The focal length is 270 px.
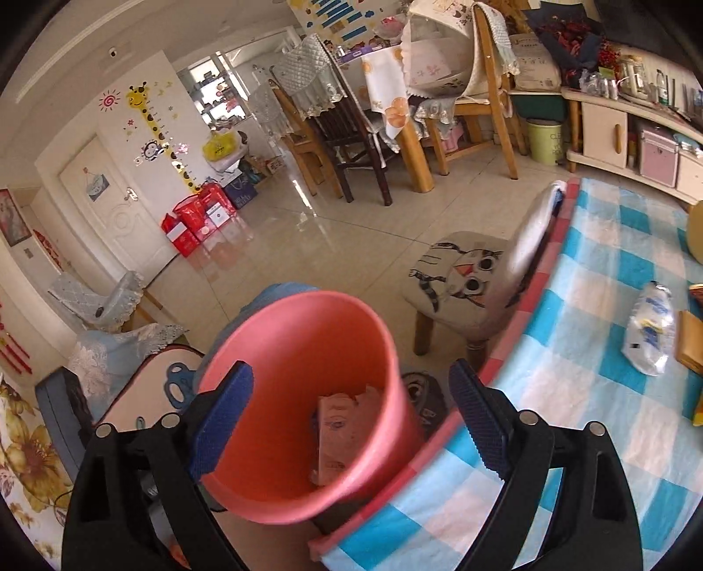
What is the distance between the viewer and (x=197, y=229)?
240.4cm

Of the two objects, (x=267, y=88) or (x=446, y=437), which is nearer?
(x=446, y=437)

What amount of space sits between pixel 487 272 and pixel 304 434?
442 mm

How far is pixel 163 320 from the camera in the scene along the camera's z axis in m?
1.683

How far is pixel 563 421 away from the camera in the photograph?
137 millimetres

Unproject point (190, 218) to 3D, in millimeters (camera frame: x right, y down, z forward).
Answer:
(-1640, -734, 2307)

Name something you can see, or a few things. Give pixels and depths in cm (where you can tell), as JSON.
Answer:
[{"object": "checked tablecloth", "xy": [592, 307]}, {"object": "crumpled plastic bottle", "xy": [650, 330]}, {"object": "cat-print stool", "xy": [462, 281], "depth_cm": 51.1}]

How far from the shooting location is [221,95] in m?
2.780

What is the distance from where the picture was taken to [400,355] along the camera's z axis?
76.5 centimetres

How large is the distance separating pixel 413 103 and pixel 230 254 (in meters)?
1.615

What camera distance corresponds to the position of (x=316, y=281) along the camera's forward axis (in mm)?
1189

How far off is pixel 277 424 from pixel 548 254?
1.299 feet

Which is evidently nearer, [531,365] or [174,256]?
[531,365]

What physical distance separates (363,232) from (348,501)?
3.986 feet

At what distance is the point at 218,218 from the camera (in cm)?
249.8

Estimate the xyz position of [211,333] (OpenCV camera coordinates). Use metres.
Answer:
(-0.747, 0.226, 1.279)

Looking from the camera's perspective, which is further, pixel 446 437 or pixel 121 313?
pixel 121 313

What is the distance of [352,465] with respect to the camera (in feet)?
0.467
